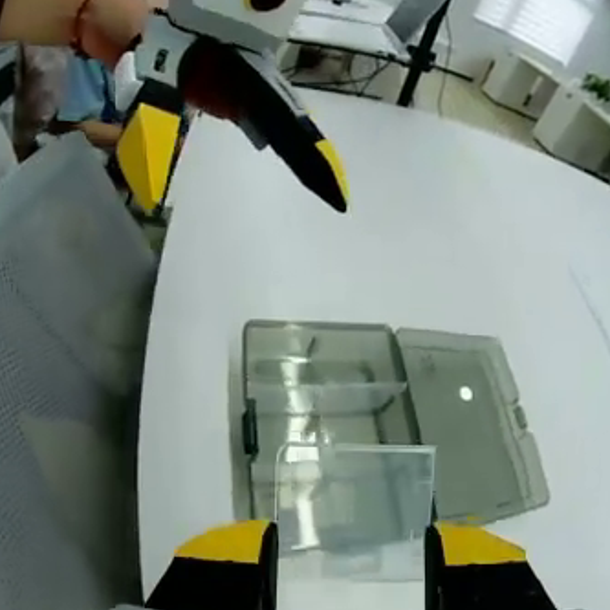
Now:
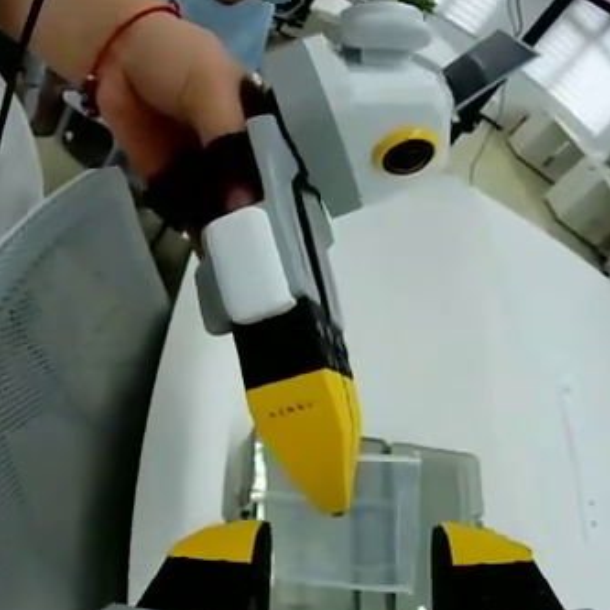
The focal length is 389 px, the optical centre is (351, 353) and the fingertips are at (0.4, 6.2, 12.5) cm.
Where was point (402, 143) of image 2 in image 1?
out of view
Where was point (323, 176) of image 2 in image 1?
[221, 34]
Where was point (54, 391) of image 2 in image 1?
[47, 332]
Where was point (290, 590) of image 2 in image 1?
[316, 509]
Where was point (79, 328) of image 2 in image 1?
[66, 273]
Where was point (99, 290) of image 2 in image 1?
[83, 234]
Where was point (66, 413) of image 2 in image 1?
[62, 352]
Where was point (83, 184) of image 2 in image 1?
[54, 145]
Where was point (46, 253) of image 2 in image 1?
[28, 204]
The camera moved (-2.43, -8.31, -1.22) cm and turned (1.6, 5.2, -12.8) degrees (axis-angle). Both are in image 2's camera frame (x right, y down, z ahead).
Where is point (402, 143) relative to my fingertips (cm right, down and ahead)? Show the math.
Match in image 1: out of view, so can't triangulate
Depth by eye: about 13.1 cm
Right of the camera: about 1.9 cm
Down from the camera: about -7.9 cm
Offset = (right, down, depth) - fingertips = (1.9, -7.9, 13.1) - (0.4, 6.2, 12.5) = (1.5, -14.1, 0.6) cm
If I closed now, would that point be between the fingertips? no
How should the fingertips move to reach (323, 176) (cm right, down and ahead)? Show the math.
Match in image 1: (221, 34)
Lens distortion: too large to triangulate
Depth by eye: about 14.7 cm
Right of the camera: about -1.1 cm
Down from the camera: about -7.2 cm
Offset = (right, down, depth) - fingertips = (-1.1, -7.2, 14.7) - (0.4, 6.2, 12.5) = (-1.5, -13.4, 2.2) cm
If I closed now, would that point be between the fingertips? no
